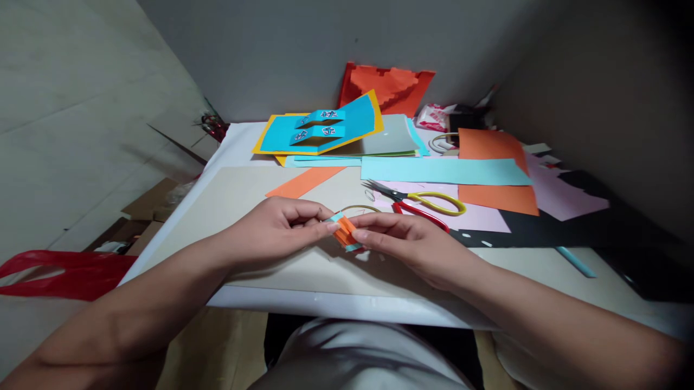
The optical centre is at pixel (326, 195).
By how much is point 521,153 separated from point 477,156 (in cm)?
7.9

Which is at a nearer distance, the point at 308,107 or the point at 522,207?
the point at 522,207

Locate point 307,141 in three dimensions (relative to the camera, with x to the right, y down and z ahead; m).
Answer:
(-0.044, -0.163, 0.387)

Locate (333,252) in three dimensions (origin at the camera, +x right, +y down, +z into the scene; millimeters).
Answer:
(10, 107, 236)

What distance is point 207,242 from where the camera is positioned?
155 millimetres

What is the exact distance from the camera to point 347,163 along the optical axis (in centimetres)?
35.2

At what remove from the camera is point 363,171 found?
13.15 inches

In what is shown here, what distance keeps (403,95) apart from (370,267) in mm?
530

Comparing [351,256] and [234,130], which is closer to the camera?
[351,256]

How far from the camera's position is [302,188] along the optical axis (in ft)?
1.043

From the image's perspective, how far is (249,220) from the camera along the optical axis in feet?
0.499

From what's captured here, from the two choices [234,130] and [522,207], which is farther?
[234,130]

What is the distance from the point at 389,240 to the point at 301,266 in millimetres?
136

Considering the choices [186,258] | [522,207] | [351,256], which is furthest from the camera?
[522,207]

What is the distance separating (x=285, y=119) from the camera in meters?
0.461

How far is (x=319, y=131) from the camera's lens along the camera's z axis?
1.196 ft

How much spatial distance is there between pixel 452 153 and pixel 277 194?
383mm

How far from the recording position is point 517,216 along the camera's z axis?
0.252 metres

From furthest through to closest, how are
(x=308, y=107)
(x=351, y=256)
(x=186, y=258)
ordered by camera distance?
(x=308, y=107)
(x=351, y=256)
(x=186, y=258)

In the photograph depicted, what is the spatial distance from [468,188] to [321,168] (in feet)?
0.883

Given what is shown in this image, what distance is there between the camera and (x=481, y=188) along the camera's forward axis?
289mm

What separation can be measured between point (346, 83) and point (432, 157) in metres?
0.319

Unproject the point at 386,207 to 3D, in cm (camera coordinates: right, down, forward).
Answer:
(9.9, 2.8, 27.8)
